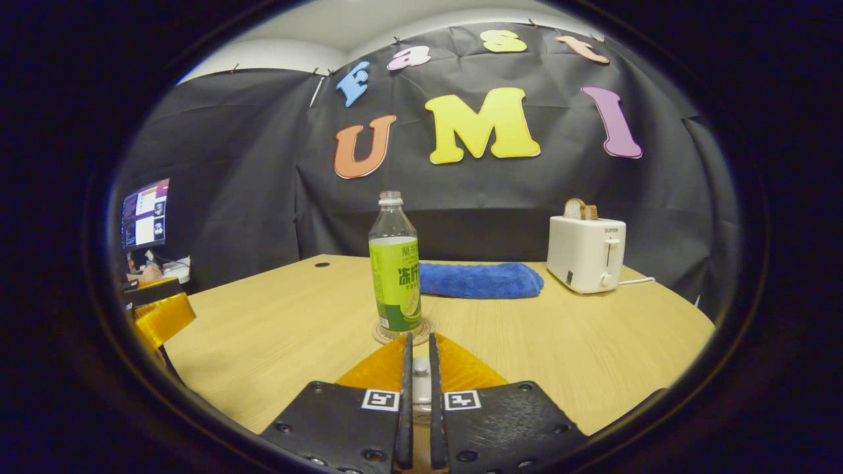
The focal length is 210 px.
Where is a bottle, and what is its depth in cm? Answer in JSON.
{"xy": [393, 241], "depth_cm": 24.3}
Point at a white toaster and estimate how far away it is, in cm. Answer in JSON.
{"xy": [587, 242], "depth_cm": 31.6}
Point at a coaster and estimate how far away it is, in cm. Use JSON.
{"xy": [382, 338], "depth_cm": 26.2}
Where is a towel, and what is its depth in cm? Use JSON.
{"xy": [508, 280], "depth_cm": 43.2}
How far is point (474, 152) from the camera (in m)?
0.598
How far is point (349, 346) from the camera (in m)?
0.243
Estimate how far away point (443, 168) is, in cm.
64.6
